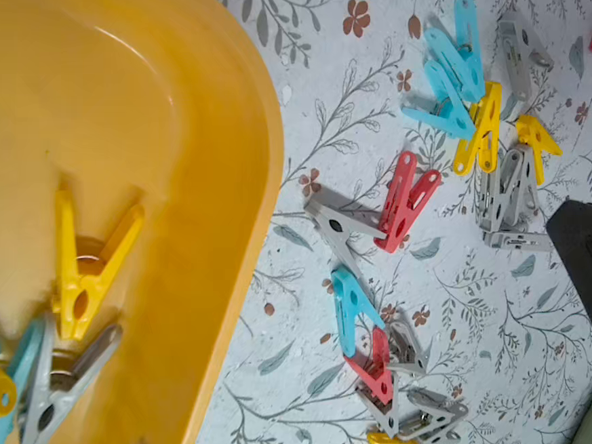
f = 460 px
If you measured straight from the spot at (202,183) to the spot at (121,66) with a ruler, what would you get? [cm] ~5.0 cm.
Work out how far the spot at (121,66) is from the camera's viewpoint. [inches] ~6.9 in.
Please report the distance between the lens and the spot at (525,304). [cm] ~39.9 cm.
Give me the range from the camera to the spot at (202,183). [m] ~0.182 m.
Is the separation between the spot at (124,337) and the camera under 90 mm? No.
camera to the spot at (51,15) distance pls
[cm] ~16.0 cm.
